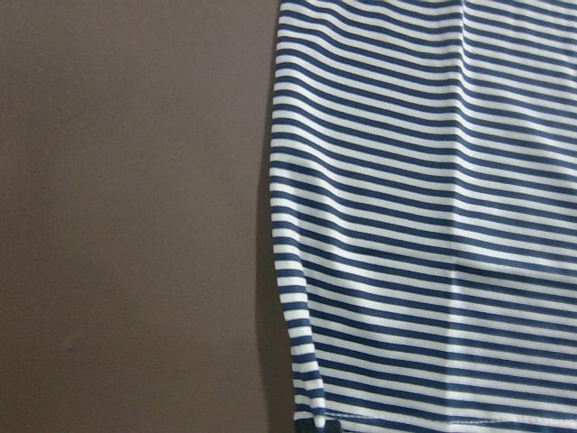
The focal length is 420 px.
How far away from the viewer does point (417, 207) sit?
19.4 cm

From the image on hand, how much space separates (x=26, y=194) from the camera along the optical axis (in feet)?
0.561

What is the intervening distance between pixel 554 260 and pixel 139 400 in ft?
0.641

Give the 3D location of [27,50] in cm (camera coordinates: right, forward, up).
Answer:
(-11.1, 17.7, 7.2)

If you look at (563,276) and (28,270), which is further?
(563,276)

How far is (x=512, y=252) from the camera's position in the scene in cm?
19.6

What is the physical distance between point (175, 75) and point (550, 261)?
0.193 meters

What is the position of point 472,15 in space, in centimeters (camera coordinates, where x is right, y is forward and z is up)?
(9.4, 21.3, 10.3)

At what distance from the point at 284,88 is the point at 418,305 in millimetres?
114

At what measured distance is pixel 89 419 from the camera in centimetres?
16.4

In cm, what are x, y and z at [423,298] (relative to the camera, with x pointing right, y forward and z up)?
(6.0, 18.6, -3.5)

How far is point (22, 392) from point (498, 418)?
0.647 ft

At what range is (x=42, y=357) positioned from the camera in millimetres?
165

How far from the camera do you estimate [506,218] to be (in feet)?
0.652

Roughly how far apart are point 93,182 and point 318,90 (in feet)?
0.349

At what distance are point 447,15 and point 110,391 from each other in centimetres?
23.0

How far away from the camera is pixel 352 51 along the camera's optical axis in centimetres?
20.0

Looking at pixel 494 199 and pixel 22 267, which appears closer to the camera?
pixel 22 267

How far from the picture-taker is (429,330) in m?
0.184

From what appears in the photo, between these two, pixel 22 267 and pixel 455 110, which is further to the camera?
pixel 455 110

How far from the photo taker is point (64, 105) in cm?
17.7
